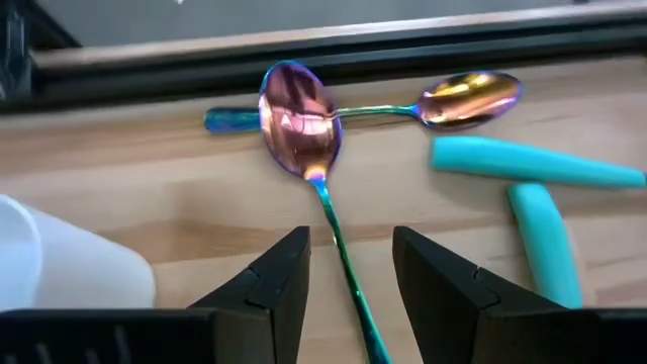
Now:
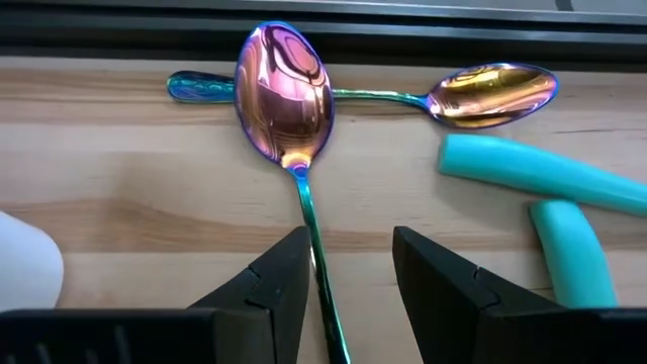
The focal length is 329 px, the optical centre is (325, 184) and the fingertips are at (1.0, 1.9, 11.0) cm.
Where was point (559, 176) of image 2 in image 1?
[529, 163]
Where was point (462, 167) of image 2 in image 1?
[449, 164]
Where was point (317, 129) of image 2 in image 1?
[329, 148]
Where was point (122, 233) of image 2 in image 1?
[191, 244]
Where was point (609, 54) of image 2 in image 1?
[570, 49]
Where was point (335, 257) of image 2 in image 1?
[356, 246]
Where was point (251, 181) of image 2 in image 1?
[281, 194]
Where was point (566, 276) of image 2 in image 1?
[536, 245]
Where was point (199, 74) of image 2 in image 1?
[228, 109]
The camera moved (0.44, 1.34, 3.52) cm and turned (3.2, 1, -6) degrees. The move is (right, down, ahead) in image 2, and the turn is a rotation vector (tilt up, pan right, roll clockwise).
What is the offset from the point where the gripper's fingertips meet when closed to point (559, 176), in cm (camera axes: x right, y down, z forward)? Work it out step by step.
Match in image 1: (529, 163)
Lens distortion: small
With the camera's turn undone = (529, 163) rotated by (-3.2, -1, 6) degrees = (521, 202)
Disparity in x = 521 - 559 = -38 px
Pixels from centre = 521 - 325 = 196 px
Depth = (focal length × move right - pixels from centre × move ahead) / disparity = (329 × 0.44 - 196 × 3.52) / (-38) = (144.76 - 689.92) / (-38) = -545.16 / (-38) = 14.3 cm
Right of the camera = (x - centre x) × depth / focal length = (559 - 325) × 14.3 / 329 = 10.2 cm
Down from the camera = (y - centre y) × depth / focal length = (176 - 184) × 14.3 / 329 = -0.3 cm
From the fingertips = (right, down, depth) - fingertips = (10.2, -0.3, 14.3) - (1.0, 1.9, 11.0) = (9.2, -2.2, 3.3) cm
Would closing now pinch that exact spot? no
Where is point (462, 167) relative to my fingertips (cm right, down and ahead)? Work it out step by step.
Match in image 1: (449, 164)
Lens distortion: small
With the camera's turn undone = (449, 164) rotated by (-3.2, -1, 6) degrees = (443, 195)
Disparity in y = 195 - 167 = 28 px
Pixels from centre = 195 - 184 = 11 px
Depth = (focal length × move down - pixels from centre × move ahead) / disparity = (329 × 1.34 - 11 × 3.52) / 28 = (440.86 - 38.72) / 28 = 402.14 / 28 = 14.4 cm
Right of the camera = (x - centre x) × depth / focal length = (462 - 325) × 14.4 / 329 = 6.0 cm
Down from the camera = (y - centre y) × depth / focal length = (167 - 184) × 14.4 / 329 = -0.7 cm
From the fingertips = (right, down, depth) - fingertips = (6.0, -0.7, 14.4) - (1.0, 1.9, 11.0) = (5.0, -2.6, 3.4) cm
Would closing now pinch that exact spot? no
